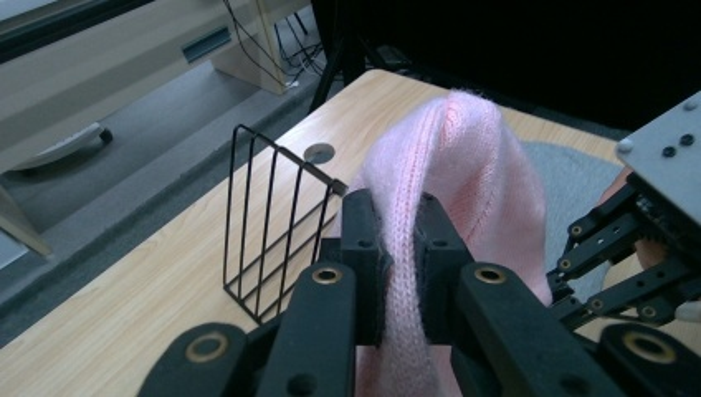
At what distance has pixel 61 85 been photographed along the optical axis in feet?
3.572

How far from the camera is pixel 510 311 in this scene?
6.1 cm

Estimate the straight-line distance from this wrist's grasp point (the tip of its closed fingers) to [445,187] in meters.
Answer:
0.027

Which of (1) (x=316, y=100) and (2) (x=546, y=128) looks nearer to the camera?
(2) (x=546, y=128)

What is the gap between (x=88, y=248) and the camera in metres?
1.246

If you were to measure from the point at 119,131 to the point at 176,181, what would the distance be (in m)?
0.545

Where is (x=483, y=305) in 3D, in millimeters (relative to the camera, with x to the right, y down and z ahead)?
(23, 19, 63)

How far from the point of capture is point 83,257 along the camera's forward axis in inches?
48.32

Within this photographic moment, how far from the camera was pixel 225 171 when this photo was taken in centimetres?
143.3

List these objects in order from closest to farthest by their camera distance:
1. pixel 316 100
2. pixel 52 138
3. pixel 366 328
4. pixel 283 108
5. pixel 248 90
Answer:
pixel 366 328 < pixel 52 138 < pixel 316 100 < pixel 283 108 < pixel 248 90

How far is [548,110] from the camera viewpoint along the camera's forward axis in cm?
140.6

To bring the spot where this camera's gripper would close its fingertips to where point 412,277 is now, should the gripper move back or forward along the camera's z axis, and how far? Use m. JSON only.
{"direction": "back", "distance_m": 0.030}

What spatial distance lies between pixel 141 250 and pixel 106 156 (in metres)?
1.399

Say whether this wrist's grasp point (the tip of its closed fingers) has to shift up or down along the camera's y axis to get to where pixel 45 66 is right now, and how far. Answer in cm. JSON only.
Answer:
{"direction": "up", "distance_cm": 39.2}

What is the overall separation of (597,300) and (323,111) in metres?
0.513

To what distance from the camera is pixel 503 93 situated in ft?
4.749

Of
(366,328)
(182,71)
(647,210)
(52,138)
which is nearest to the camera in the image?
(366,328)

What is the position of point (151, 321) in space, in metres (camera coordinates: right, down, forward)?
(-0.225, 0.138, 0.400)

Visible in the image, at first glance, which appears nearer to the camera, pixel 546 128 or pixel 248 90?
pixel 546 128

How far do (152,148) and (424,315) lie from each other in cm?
177.0

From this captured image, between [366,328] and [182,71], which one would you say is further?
[182,71]

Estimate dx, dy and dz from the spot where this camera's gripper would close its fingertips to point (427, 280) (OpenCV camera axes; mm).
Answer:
(8, 11, -32)

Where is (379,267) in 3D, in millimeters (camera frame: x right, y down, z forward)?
(7, 16, 83)

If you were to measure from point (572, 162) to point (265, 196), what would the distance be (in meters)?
0.425

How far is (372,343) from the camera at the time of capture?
3.30 inches

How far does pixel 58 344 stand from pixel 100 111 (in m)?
1.067

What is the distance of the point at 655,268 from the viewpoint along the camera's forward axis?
184 millimetres
